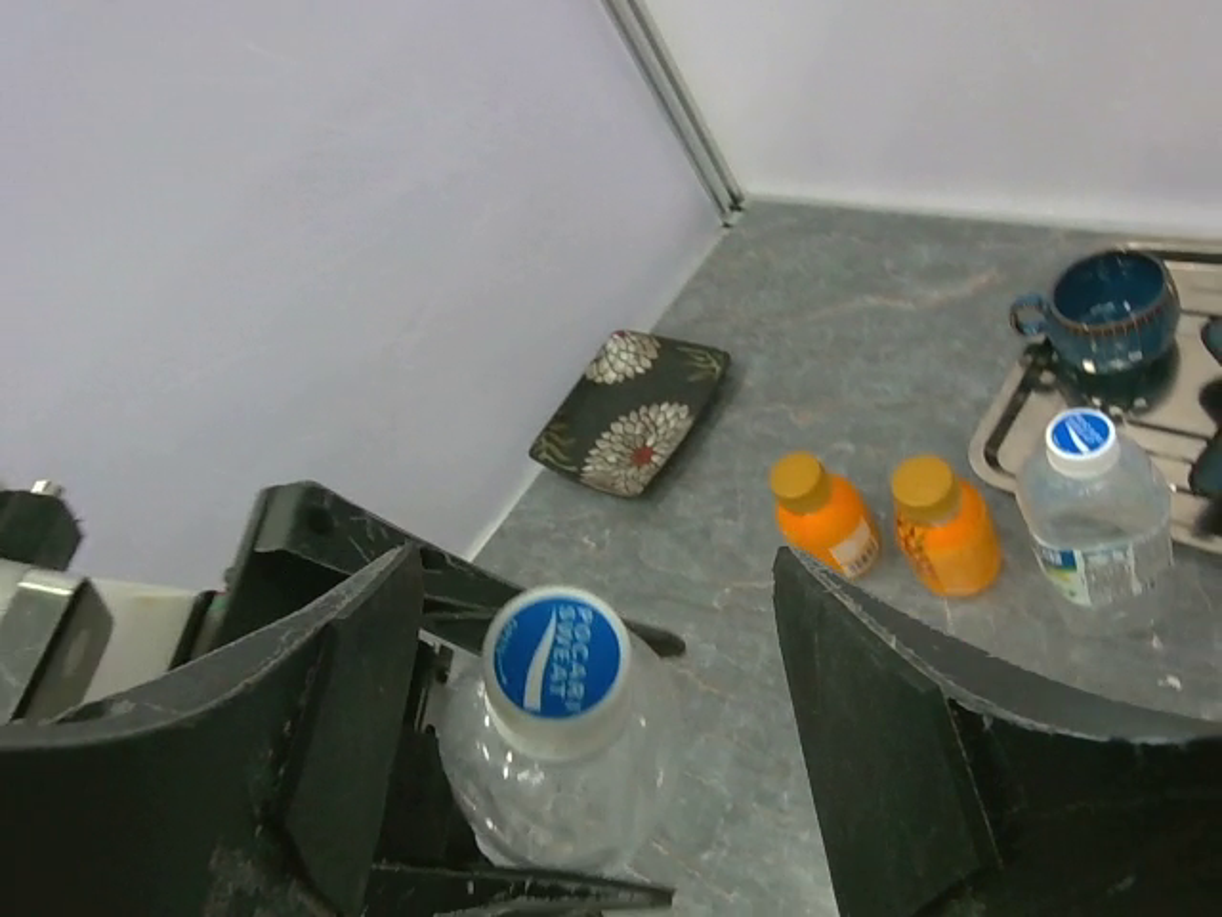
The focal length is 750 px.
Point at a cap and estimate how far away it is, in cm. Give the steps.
Location: (558, 648)
Endpoints: (557, 585), (557, 759)
Size in the image = 759 − 585 = 174 px
True size ≈ 3.6 cm
Depth = focal length × true size ÷ size in the image = 750 × 3.6 ÷ 174 = 15.5 cm
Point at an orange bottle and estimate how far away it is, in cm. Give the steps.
Location: (825, 520)
Endpoints: (785, 537), (857, 495)
Size in the image = √((857 − 785)² + (537 − 495)²) = 83 px
True size ≈ 6.1 cm
Depth = focal length × true size ÷ size in the image = 750 × 6.1 ÷ 83 = 55.1 cm
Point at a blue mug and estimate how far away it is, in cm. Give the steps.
Location: (1110, 316)
Endpoints: (1070, 266), (1133, 368)
Size in the image = √((1133 − 1070)² + (368 − 266)²) = 120 px
True size ≈ 9.1 cm
Depth = focal length × true size ÷ size in the image = 750 × 9.1 ÷ 120 = 56.9 cm
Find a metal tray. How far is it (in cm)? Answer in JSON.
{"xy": [1173, 430], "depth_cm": 52.6}
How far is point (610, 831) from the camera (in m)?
0.177
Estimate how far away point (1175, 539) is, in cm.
48.4
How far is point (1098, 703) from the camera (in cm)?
7.4
